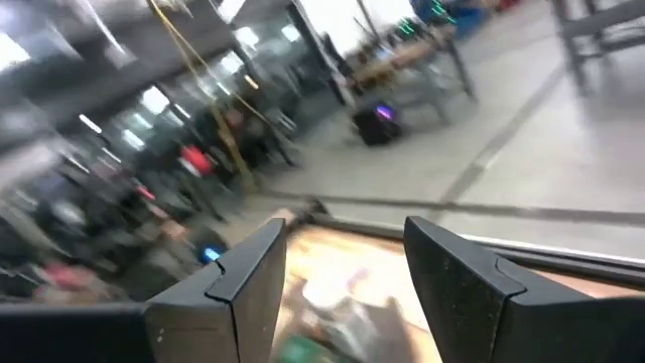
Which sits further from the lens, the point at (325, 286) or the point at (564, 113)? point at (564, 113)
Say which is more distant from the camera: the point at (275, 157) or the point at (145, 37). point at (275, 157)
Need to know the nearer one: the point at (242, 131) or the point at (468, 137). point at (468, 137)
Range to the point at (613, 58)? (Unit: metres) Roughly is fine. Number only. 2.7
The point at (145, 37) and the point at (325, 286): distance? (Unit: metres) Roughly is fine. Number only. 4.6
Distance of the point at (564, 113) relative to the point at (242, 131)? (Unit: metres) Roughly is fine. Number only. 3.7
